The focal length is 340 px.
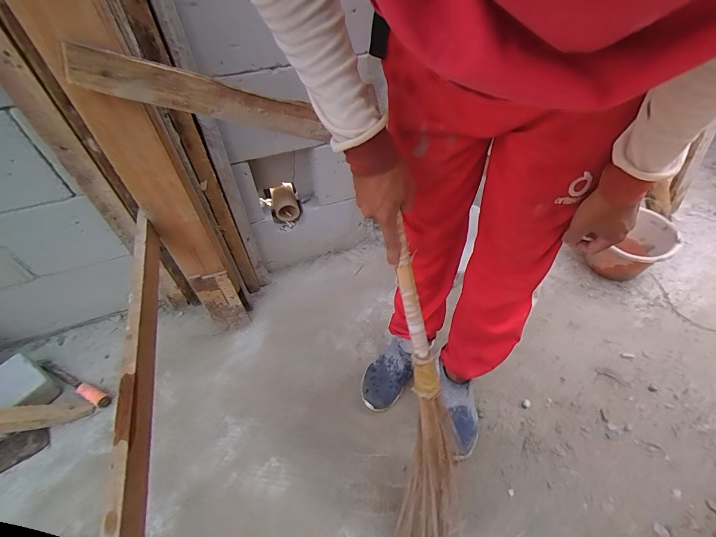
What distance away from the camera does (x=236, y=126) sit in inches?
29.60

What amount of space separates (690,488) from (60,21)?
137.2 cm

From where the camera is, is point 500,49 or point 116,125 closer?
point 500,49

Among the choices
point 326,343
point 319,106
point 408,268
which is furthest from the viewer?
point 326,343

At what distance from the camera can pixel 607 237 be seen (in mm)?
481

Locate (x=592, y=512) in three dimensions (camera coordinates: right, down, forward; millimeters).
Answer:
(494, 513, 707)

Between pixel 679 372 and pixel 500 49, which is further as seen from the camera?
pixel 679 372

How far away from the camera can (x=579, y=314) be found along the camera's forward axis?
103.1 cm

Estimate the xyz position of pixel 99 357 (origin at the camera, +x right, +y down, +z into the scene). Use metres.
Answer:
(-0.743, 0.256, 0.965)

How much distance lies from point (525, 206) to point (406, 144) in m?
0.20

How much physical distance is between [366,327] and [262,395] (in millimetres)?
342

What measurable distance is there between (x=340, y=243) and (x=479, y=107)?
76.2 cm

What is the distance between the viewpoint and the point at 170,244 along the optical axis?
71.6 cm

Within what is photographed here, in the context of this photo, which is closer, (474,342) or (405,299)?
(405,299)

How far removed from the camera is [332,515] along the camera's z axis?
2.367 ft

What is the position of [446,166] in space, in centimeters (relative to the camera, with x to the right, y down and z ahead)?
(13.8, -16.0, 52.8)

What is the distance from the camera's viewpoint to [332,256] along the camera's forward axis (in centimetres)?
118.4

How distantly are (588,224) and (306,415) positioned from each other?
73.6 centimetres

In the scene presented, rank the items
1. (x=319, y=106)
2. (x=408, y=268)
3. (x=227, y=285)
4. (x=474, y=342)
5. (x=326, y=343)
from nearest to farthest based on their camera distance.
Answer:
(x=319, y=106) < (x=408, y=268) < (x=474, y=342) < (x=227, y=285) < (x=326, y=343)

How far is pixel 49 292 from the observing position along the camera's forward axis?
0.90m

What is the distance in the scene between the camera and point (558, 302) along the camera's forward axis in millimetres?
1051

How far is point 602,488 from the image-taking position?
2.407 ft

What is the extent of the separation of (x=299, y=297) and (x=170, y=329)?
39.7 centimetres
